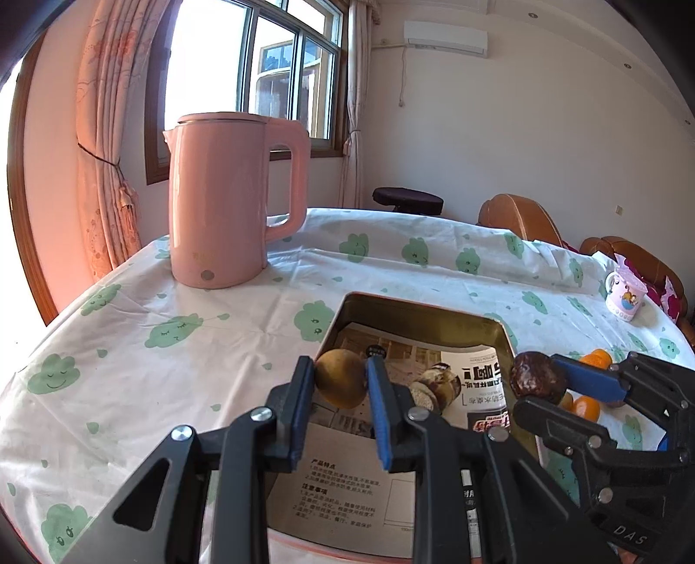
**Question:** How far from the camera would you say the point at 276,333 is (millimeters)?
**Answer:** 246 mm

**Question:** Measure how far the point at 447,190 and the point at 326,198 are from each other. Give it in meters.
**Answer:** 1.145 m

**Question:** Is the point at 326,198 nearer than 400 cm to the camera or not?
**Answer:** yes

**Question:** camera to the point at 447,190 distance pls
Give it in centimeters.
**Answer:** 221.5 cm

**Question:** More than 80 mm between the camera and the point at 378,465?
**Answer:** yes

